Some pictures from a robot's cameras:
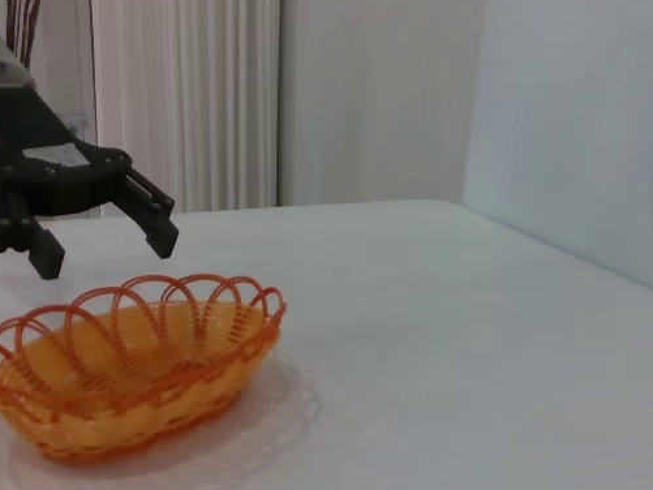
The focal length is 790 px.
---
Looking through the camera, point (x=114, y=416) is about 349 millimetres away.
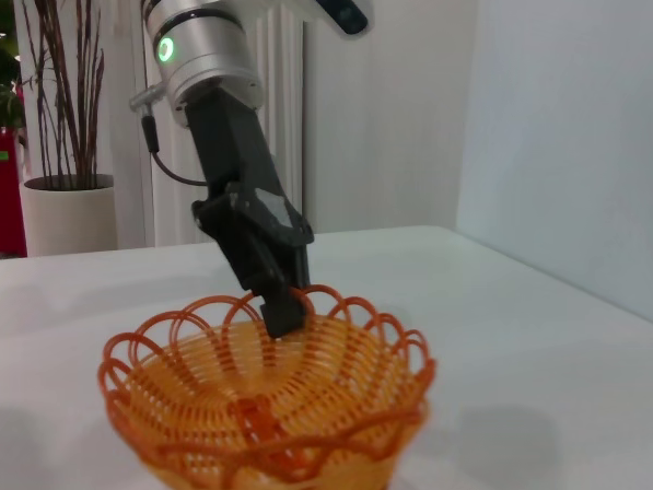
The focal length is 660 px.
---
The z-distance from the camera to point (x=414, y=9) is 1106 millimetres.
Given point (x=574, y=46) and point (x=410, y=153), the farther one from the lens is point (x=410, y=153).
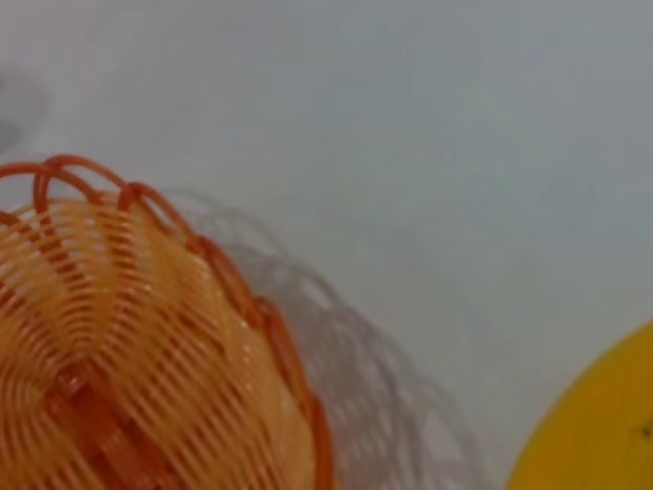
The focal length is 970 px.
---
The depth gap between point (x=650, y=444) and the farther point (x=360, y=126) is 108 millimetres.
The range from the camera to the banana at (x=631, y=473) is 197 millimetres.
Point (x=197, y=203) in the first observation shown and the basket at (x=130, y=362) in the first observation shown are 1384 millimetres apart.
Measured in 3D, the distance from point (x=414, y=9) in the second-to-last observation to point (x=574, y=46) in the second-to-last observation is 496 millimetres.
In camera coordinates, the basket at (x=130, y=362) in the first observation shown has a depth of 455 millimetres.
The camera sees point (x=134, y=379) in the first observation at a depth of 447 millimetres.
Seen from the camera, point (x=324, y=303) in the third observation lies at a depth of 279 millimetres.
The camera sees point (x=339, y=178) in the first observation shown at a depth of 1456 millimetres.
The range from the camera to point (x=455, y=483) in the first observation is 364 millimetres.
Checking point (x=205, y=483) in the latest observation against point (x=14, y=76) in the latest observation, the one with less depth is point (x=205, y=483) in the latest observation.
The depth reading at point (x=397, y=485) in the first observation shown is 362 millimetres.
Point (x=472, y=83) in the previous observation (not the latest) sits 839 millimetres from the camera.
